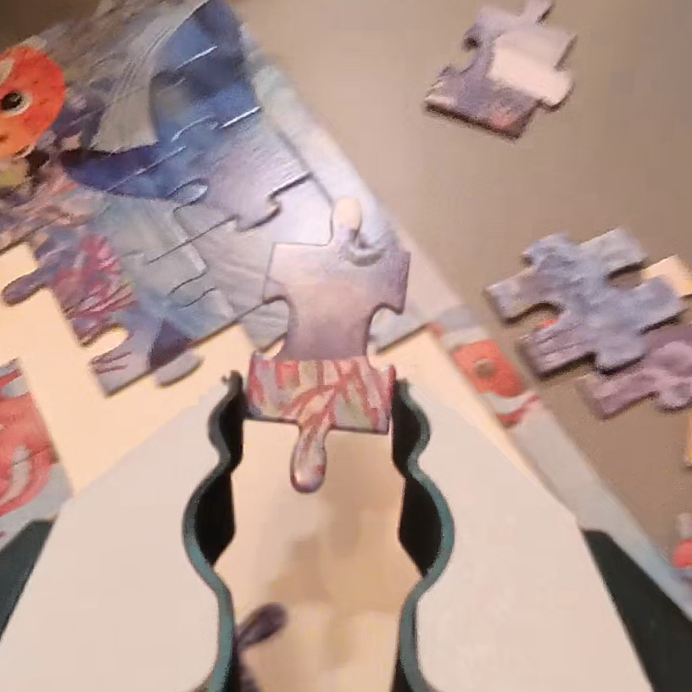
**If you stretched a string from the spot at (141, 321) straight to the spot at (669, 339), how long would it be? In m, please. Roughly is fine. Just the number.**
0.16

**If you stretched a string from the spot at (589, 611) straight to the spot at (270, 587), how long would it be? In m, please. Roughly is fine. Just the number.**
0.12

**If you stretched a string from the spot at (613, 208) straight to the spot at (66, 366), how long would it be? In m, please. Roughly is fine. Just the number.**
0.18

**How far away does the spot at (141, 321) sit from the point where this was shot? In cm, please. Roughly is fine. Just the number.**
22

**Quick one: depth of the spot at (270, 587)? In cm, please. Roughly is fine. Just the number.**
18

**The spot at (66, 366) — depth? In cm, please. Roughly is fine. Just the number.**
21

